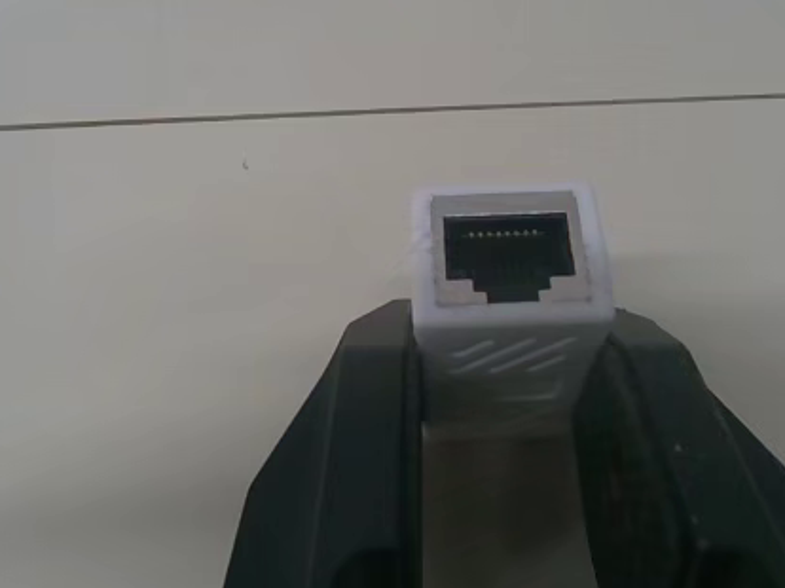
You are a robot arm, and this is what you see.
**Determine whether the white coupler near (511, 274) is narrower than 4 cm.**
yes

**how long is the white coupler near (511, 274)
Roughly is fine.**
3 cm

